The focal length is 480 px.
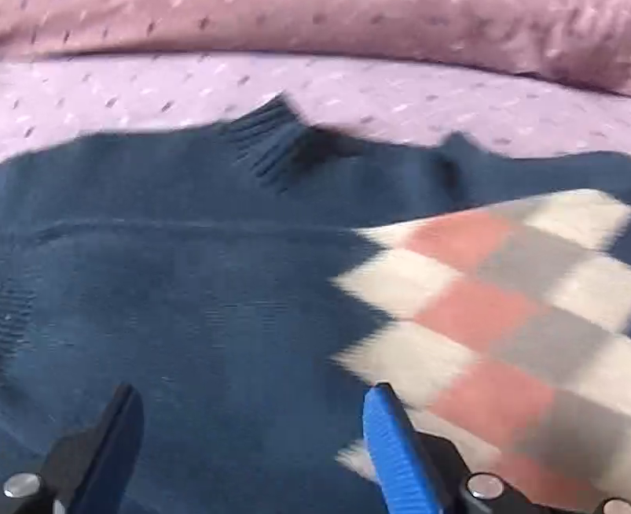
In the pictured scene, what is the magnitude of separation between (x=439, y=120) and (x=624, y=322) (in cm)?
22.5

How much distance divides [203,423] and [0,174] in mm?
229

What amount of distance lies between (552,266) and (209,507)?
0.18m

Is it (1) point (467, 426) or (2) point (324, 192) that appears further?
(2) point (324, 192)

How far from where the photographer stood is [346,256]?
23.6 cm

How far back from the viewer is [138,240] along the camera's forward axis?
238 millimetres

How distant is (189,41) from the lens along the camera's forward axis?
42.4 cm

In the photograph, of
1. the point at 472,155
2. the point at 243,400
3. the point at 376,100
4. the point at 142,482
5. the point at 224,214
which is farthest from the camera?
the point at 376,100

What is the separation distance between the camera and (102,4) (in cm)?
40.7

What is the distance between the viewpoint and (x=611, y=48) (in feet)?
1.36

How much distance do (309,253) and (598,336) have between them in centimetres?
14.3

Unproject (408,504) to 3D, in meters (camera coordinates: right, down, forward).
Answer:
(0.019, 0.047, 0.083)

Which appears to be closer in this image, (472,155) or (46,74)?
(472,155)

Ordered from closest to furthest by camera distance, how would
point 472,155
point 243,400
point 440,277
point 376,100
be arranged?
point 243,400 → point 440,277 → point 472,155 → point 376,100

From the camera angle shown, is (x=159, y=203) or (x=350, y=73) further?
(x=350, y=73)

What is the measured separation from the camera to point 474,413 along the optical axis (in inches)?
6.92

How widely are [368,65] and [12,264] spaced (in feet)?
1.13

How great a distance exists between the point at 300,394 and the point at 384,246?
0.282 ft

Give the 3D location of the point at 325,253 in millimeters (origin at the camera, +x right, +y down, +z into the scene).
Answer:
(5, -2, 238)

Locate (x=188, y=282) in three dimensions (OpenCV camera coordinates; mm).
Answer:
(-59, 12, 222)

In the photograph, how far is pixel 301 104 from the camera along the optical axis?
369 millimetres

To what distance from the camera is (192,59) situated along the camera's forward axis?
1.400ft

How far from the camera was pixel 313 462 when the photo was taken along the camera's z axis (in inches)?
6.67
